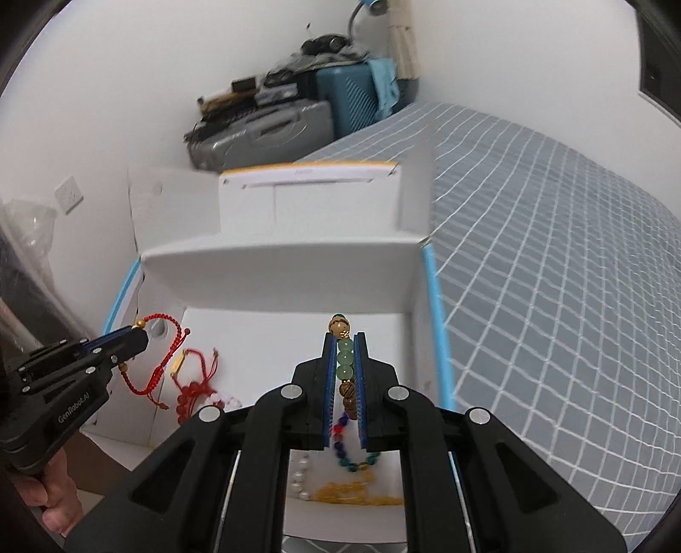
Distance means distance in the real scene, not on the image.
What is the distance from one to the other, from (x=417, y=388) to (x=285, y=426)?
0.215 m

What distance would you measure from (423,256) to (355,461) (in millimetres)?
203

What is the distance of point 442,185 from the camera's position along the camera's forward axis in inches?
21.51

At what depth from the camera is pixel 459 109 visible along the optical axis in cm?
83.4

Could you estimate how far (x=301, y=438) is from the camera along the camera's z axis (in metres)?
0.062

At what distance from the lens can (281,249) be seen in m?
0.238

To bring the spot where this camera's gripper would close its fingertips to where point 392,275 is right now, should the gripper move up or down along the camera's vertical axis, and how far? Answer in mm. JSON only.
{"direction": "up", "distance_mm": 38}

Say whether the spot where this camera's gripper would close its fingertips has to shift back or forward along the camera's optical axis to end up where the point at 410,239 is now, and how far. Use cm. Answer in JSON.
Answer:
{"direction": "forward", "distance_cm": 9.5}

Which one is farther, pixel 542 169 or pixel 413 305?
pixel 542 169

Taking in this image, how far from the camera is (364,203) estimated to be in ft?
1.423

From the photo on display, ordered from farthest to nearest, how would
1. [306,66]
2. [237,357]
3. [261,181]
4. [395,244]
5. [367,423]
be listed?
[306,66] → [261,181] → [237,357] → [395,244] → [367,423]

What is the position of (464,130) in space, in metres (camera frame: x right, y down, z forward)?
(0.409, -0.512, 0.744)

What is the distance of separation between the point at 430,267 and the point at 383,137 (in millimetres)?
703

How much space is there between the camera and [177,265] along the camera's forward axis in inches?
10.26

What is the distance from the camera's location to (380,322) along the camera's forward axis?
0.306 metres

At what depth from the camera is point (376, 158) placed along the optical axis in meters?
0.655

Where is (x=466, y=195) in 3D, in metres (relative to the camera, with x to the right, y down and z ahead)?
(0.261, -0.179, 0.514)

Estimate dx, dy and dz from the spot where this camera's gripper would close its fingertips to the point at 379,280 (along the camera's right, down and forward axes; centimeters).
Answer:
(3.1, -3.4, 13.5)

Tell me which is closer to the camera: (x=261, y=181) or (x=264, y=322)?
(x=264, y=322)

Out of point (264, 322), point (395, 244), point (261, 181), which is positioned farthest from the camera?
point (261, 181)

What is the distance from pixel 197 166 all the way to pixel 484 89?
108.8 cm

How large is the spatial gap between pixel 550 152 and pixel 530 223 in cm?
48.2

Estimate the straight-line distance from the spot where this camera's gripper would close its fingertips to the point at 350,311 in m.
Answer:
0.184

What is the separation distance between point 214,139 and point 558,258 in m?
0.844

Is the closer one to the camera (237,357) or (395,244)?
(395,244)

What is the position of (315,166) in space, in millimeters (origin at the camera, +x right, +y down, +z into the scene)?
(-55, -194, 426)

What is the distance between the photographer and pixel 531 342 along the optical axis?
0.269 m
